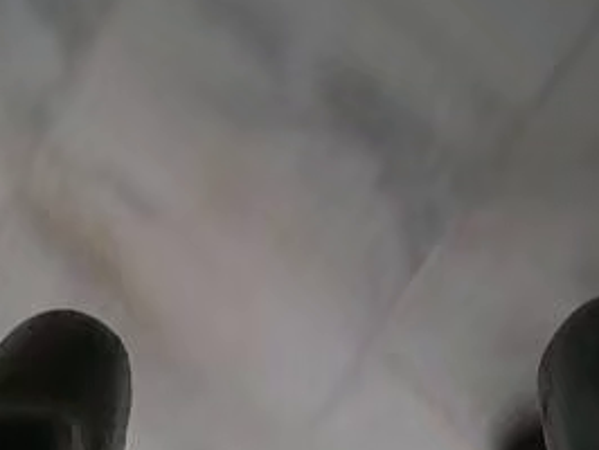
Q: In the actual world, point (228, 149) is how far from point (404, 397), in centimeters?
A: ~20.4 centimeters
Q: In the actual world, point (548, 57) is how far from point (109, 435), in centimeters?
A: ~55.9 centimeters
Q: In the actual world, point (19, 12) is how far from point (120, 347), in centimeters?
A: ~59.9 centimeters
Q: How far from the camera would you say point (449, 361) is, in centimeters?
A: ~60.3 centimeters
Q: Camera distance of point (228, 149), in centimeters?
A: ~62.9 centimeters
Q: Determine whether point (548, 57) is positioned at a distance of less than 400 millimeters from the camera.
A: no
